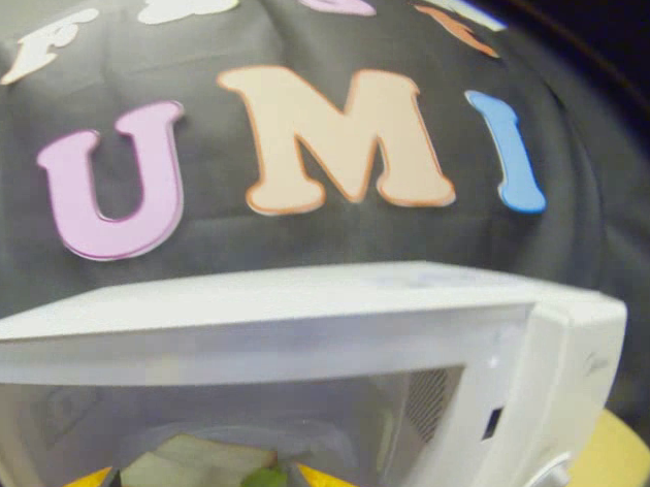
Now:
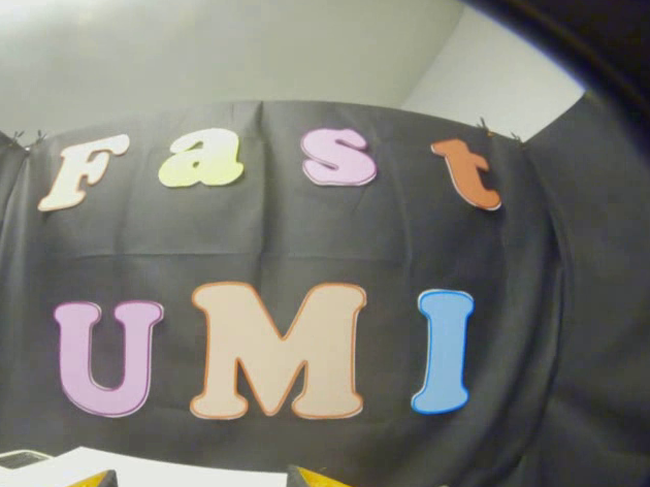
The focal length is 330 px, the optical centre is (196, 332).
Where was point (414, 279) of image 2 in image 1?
[453, 79]
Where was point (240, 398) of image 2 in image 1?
[313, 182]
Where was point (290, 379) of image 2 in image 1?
[367, 156]
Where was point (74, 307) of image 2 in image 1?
[63, 143]
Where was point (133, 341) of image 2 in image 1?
[148, 149]
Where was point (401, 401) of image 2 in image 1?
[490, 192]
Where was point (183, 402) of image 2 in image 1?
[234, 203]
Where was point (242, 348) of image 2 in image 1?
[299, 123]
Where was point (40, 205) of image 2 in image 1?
[3, 80]
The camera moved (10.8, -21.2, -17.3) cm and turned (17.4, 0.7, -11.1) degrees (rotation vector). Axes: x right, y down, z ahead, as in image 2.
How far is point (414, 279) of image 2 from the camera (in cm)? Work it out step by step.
Match in image 1: (453, 79)
Lens distortion: too large to triangulate
Estimated depth ≈ 57.8 cm
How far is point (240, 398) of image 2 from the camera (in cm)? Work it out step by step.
Match in image 1: (313, 182)
Lens distortion: too large to triangulate
Estimated depth ≈ 64.9 cm
